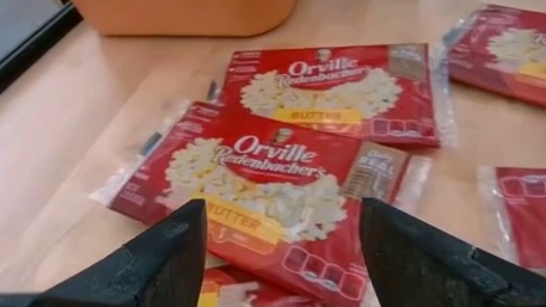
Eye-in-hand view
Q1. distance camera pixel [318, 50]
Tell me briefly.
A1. 0.325 meters or so.

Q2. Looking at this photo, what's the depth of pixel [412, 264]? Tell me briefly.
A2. About 0.080 meters from the camera.

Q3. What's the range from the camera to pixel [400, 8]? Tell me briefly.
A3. Roughly 0.381 meters.

